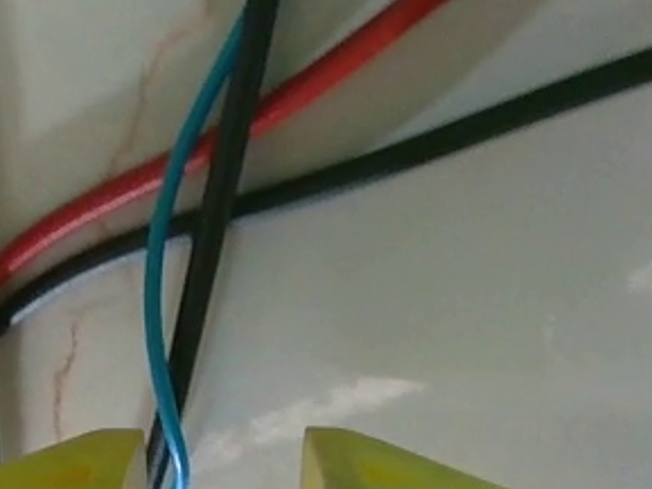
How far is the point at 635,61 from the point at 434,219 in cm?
2.5

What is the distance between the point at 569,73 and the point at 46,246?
0.197ft

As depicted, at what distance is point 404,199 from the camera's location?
96mm

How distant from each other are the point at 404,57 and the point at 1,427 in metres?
0.071

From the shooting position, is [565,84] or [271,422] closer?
[565,84]

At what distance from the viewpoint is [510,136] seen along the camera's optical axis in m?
0.092

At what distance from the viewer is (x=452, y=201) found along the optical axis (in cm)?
9.5

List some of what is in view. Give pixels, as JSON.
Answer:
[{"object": "blue strand", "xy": [154, 271]}]

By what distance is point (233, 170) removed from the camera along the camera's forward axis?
0.299 feet

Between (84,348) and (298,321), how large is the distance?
0.089 ft

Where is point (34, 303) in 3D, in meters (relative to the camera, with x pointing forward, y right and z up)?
(0.105, -0.035, -0.007)

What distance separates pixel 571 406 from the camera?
0.105 meters

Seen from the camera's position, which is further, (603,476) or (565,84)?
(603,476)

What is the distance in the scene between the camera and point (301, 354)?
0.347 ft

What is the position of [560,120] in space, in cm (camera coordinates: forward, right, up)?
(9.1, 2.3, 1.2)

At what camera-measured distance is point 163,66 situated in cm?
9.1

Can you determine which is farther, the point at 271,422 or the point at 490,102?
the point at 271,422

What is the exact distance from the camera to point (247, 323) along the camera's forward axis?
105 millimetres
